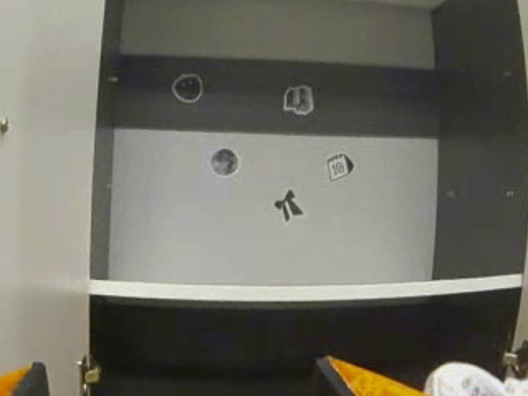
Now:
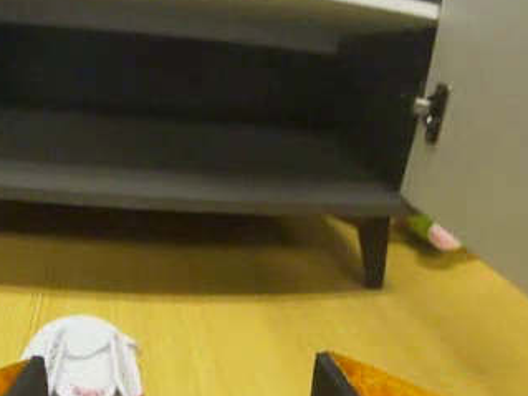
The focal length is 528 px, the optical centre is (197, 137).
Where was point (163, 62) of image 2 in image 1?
[277, 328]
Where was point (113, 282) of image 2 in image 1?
out of view
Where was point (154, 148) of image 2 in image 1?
out of view
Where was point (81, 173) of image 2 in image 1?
out of view
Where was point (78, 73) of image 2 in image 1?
[200, 343]
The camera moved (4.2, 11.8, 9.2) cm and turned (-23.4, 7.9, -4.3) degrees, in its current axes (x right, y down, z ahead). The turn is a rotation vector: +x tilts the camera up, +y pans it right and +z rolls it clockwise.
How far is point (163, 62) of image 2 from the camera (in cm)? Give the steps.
In image 1: (277, 328)
Lens distortion: too large to triangulate
Depth by eye ≈ 67.9 cm
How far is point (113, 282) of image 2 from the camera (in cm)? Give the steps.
In image 1: out of view, so can't triangulate
Depth by eye ≈ 50.2 cm
